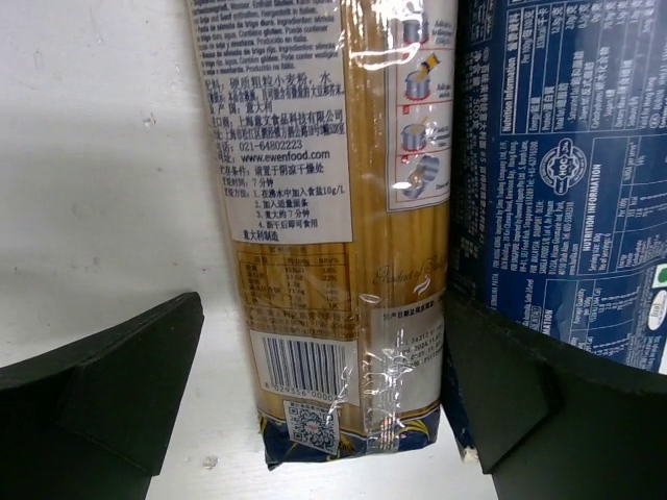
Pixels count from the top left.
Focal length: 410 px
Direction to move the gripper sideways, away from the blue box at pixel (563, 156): left.
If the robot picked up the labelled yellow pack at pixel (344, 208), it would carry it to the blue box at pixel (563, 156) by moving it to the right in the frame.
